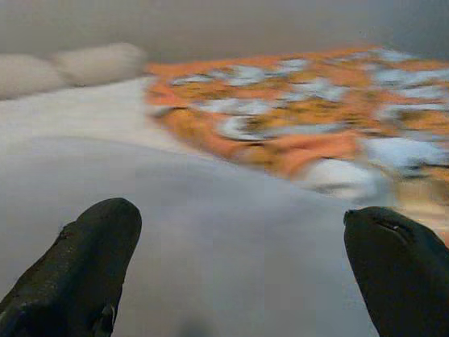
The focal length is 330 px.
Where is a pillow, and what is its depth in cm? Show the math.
Pixel: (110, 64)
Endpoints: (60, 71), (145, 57)
Size in the image = √((145 - 60)² + (71 - 57)²) = 86 px
True size ≈ 25.0 cm
Distance = focal length × true size / size in the image = 330 × 25.0 / 86 = 95.9 cm
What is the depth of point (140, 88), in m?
0.885
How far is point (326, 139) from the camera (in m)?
0.522
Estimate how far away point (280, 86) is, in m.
0.852
